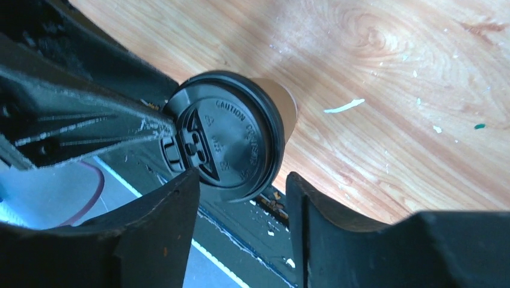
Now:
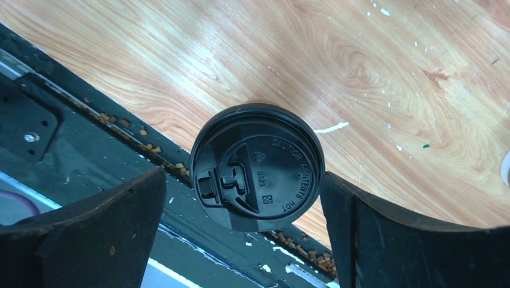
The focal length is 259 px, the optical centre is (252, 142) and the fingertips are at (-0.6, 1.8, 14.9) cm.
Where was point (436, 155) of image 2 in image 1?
[499, 138]
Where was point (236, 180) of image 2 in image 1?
[196, 147]
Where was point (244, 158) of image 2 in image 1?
[199, 123]
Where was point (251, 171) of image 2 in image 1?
[206, 136]
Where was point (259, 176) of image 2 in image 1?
[214, 141]
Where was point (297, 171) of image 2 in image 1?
[246, 135]
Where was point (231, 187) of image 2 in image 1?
[194, 153]
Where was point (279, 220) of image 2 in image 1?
[238, 188]
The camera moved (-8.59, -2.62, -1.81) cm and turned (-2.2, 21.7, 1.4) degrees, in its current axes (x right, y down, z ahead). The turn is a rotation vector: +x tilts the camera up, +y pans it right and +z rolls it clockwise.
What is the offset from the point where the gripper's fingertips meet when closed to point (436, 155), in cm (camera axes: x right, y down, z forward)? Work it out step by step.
Match in image 1: (499, 138)
Lens distortion: small
Corrected for the turn = (499, 138) rotated by (2.2, -21.7, -1.4) degrees = (356, 126)
Disparity in x = 356 - 436 = -80 px
Pixels from centre = 356 - 252 = 104 px
Depth = (focal length * move right - pixels from centre * move ahead) / disparity = (259 * (-8.59) - 104 * (-1.81)) / (-80) = (-2224.81 - (-188.24)) / (-80) = -2036.57 / (-80) = 25.5 cm
Right of the camera: about 18.4 cm
Down from the camera: about 1.3 cm
From the fingertips = (right, down, depth) - fingertips = (18.4, 1.3, 25.5) - (-0.6, 1.8, 14.9) = (19.0, -0.5, 10.6) cm
Would the fingertips close on that exact spot? no
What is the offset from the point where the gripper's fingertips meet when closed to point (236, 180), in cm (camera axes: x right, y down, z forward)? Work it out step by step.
Match in image 1: (196, 147)
Lens distortion: small
Corrected for the turn = (196, 147) rotated by (2.2, -21.7, -1.4) degrees = (78, 140)
Disparity in x = 78 - 236 = -158 px
Pixels from centre = 78 - 252 = -174 px
Depth = (focal length * move right - pixels from centre * move ahead) / disparity = (259 * (-8.59) - (-174) * (-1.81)) / (-158) = (-2224.81 - 314.94) / (-158) = -2539.75 / (-158) = 16.1 cm
Right of the camera = (x - centre x) * depth / focal length = (236 - 252) * 16.1 / 259 = -1.0 cm
Down from the camera = (y - centre y) * depth / focal length = (180 - 142) * 16.1 / 259 = 2.4 cm
From the fingertips = (right, down, depth) - fingertips = (-1.0, 2.4, 16.1) - (-0.6, 1.8, 14.9) = (-0.4, 0.6, 1.2) cm
Would the fingertips close on that exact spot? maybe
